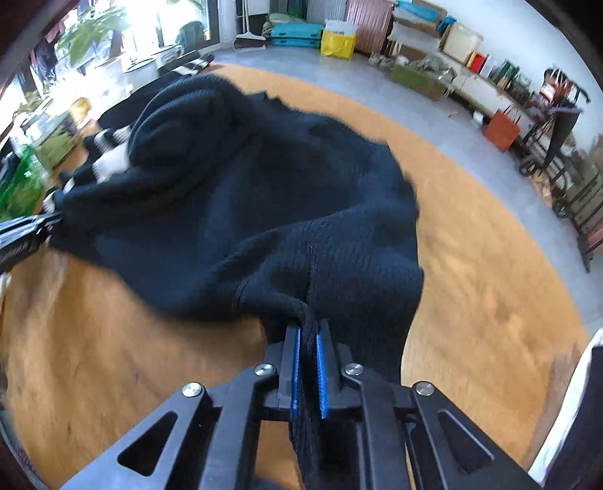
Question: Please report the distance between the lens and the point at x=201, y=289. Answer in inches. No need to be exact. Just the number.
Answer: 5

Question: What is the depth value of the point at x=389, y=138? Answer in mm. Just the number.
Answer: 224

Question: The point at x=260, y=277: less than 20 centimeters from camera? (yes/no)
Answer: Yes

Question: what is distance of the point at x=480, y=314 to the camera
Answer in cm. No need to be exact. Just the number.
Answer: 15

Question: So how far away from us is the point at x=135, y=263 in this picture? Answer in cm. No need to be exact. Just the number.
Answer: 13

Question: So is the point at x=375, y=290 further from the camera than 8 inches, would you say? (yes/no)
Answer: No

